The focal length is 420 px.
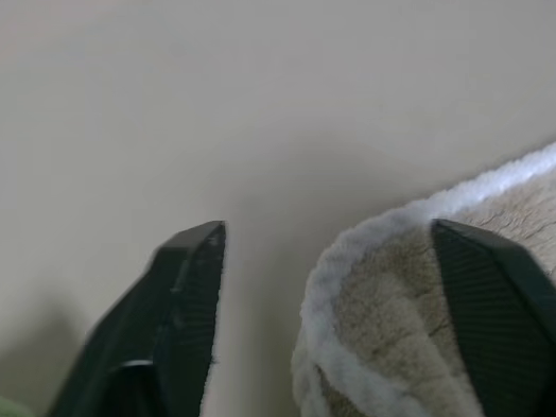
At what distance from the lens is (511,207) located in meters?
0.142

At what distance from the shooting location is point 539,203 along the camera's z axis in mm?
142

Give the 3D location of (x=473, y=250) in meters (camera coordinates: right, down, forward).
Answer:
(0.039, 0.008, 0.081)

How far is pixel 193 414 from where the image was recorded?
74 mm

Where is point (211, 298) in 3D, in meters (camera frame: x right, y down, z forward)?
(-0.014, 0.019, 0.089)

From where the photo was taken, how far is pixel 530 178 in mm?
147

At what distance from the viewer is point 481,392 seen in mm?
77

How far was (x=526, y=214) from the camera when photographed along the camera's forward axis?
5.52 inches

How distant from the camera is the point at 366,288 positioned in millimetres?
128

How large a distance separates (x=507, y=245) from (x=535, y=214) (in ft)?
0.252

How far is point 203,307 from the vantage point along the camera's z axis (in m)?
0.081

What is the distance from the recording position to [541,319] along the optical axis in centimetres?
6.1

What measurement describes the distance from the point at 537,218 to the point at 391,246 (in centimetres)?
5.3

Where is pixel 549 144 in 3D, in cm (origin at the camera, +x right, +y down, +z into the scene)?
(10.3, -2.4, 15.4)
